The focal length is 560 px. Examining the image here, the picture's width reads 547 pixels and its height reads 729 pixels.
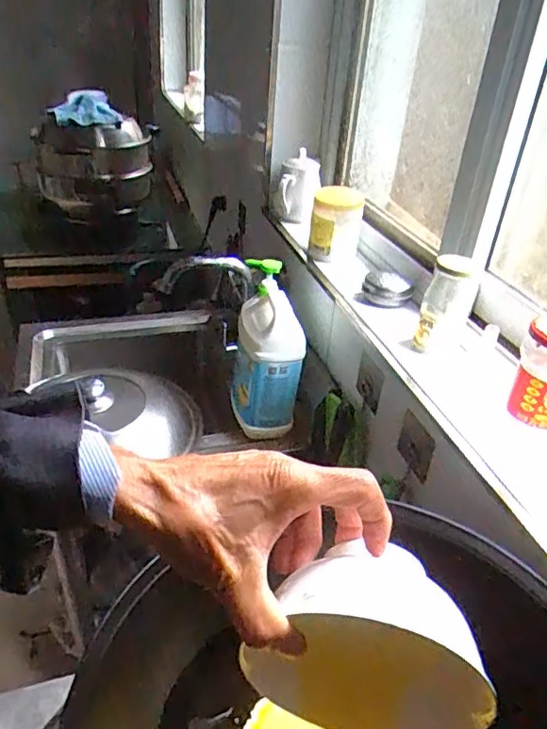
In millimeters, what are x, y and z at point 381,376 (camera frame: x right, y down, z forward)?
(150, 16, 781)

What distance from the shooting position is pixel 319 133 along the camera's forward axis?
1154 mm

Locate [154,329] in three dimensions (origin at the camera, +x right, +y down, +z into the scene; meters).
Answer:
(-0.269, -0.080, 1.267)

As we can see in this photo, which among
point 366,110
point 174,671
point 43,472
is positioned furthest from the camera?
point 366,110

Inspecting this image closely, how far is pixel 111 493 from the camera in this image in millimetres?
290

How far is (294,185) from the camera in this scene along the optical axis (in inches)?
43.43

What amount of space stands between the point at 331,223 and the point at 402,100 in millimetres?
269

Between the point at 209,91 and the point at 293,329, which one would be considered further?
the point at 209,91

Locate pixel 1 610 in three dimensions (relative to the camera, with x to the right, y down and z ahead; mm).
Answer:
(-723, 656, 1496)

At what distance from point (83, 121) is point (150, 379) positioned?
45.25 inches

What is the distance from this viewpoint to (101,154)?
1.683 m

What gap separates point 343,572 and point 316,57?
41.87 inches

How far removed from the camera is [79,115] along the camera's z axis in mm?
1695

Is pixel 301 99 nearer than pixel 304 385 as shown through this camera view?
No

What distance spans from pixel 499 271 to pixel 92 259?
1.431 m

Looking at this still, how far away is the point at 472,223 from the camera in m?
0.726

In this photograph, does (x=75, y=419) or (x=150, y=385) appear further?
(x=150, y=385)

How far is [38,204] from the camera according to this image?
6.085ft

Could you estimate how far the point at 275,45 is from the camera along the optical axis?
1.092 meters

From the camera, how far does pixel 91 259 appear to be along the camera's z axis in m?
1.875

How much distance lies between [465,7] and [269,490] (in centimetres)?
72.7

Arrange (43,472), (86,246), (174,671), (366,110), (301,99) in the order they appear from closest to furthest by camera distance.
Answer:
(43,472) → (174,671) → (366,110) → (301,99) → (86,246)

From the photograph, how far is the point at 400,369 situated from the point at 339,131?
1.957 feet
